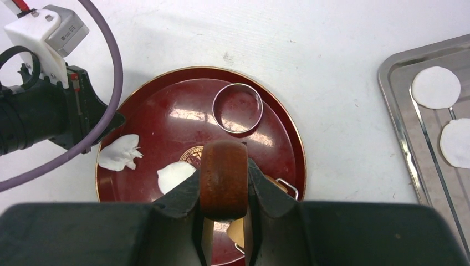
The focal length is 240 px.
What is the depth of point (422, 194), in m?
0.33
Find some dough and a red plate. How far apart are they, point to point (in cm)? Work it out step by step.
Dough: pixel (436, 87), depth ≈ 34.1 cm
Red plate: pixel (167, 108), depth ≈ 37.3 cm
Gap across the image ≈ 39.5 cm
Depth gap = 37.3 − 34.1 = 3.2 cm
Distance = √(gap across the image² + depth gap²) = √(39.5² + 3.2²) = 39.6 cm
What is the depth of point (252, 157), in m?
0.35
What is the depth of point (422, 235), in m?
0.03
